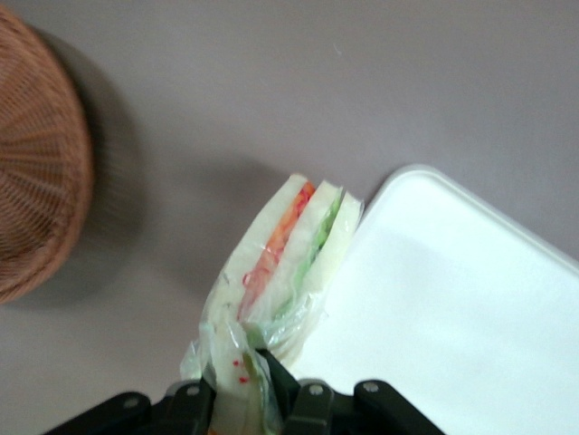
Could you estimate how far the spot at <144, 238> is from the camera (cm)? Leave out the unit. 36.6
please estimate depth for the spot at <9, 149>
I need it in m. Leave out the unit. 0.345
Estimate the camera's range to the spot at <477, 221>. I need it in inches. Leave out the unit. 13.2
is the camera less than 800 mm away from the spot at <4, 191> yes
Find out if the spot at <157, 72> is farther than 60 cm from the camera no
